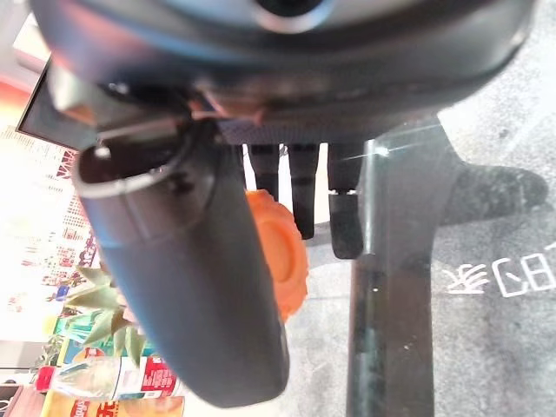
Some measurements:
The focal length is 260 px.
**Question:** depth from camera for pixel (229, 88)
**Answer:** 4.9 centimeters, roughly.

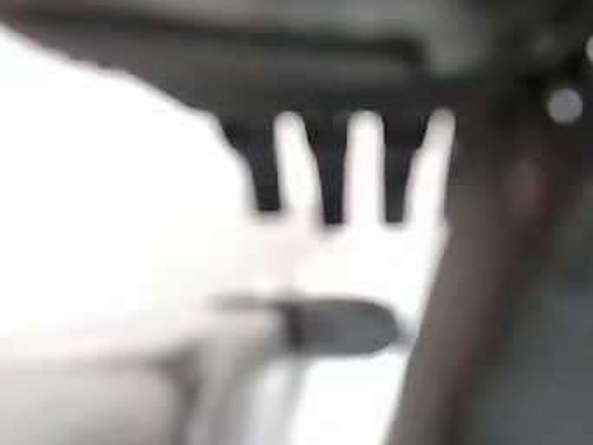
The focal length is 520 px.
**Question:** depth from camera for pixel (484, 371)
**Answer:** 5.8 centimeters, roughly.

